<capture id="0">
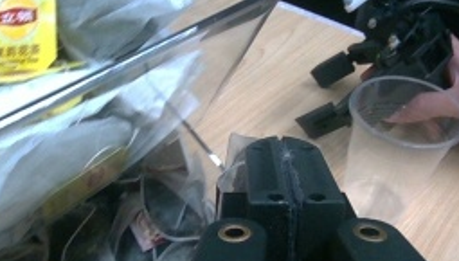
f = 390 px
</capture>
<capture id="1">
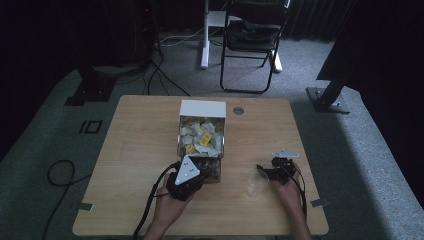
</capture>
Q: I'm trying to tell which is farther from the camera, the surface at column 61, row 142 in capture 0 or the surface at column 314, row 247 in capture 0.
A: surface at column 61, row 142 in capture 0
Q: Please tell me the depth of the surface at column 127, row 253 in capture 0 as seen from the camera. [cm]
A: 17.5
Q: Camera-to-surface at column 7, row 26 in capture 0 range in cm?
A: 14.4
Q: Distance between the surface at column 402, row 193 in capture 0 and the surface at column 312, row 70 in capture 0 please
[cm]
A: 18.7
